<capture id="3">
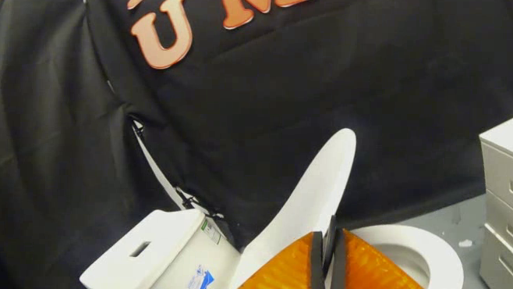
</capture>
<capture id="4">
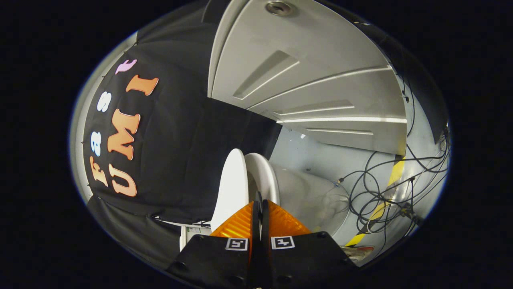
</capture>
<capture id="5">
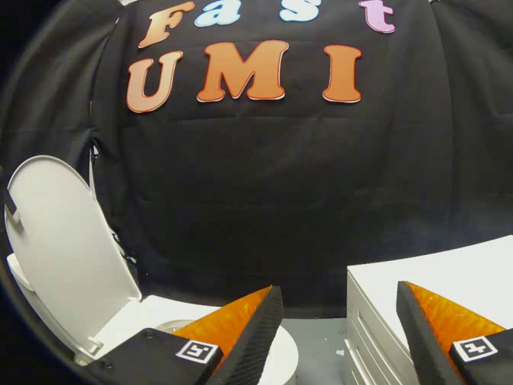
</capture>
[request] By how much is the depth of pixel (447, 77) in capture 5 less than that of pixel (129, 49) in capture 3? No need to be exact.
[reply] 27 cm
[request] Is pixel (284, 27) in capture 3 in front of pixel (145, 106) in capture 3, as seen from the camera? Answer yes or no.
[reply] yes
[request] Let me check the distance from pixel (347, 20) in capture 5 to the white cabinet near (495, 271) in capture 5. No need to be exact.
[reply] about 130 cm
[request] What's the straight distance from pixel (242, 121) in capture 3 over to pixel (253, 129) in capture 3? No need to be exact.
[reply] about 7 cm
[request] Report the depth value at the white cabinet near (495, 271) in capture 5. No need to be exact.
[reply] about 29 cm
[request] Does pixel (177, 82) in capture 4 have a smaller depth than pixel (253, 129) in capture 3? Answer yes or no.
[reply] yes
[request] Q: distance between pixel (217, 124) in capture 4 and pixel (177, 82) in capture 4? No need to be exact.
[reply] about 45 cm
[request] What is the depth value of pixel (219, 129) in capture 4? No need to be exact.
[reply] about 84 cm
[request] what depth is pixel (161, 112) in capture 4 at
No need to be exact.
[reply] about 62 cm
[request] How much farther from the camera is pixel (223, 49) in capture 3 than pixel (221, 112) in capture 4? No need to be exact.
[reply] 14 cm
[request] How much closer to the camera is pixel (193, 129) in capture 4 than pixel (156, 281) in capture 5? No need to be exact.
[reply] 63 cm
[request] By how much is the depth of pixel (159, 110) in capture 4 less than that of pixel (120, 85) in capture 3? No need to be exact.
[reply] 54 cm
